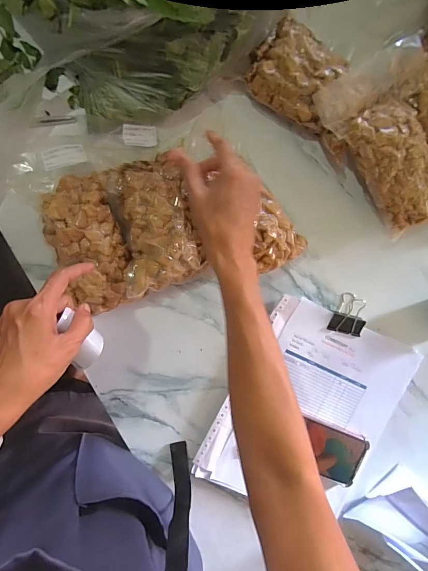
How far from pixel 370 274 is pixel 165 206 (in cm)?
31.6

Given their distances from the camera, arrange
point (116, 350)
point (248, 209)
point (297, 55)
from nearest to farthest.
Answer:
point (248, 209), point (297, 55), point (116, 350)

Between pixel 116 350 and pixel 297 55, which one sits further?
pixel 116 350

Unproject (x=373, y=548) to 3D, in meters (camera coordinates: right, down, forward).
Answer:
(0.255, 0.419, 0.548)

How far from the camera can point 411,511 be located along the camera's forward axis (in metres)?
0.52

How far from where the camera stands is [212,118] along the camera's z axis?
46.1cm

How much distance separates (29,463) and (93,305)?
0.25 meters

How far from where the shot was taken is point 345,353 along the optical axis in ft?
1.65

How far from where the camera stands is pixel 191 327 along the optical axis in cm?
49.7

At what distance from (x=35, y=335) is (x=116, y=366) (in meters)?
0.21

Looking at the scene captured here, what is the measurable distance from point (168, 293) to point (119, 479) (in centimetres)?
24.8

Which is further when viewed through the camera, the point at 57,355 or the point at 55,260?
the point at 55,260

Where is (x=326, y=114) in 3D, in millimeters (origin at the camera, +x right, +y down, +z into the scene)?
(132, -199, 402)

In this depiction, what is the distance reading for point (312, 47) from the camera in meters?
0.41

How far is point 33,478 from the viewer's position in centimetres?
42.8

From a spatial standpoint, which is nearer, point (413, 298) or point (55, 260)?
point (55, 260)

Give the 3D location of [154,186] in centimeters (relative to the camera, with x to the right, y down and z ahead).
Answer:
(-7.1, -11.8, 40.9)

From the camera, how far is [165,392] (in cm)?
50.1

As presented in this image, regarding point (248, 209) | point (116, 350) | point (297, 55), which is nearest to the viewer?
point (248, 209)

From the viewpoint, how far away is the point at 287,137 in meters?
0.47

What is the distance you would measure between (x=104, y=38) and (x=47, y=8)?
0.06 metres

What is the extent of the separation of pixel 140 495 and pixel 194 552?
0.459 feet

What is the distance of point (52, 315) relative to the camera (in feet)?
0.98
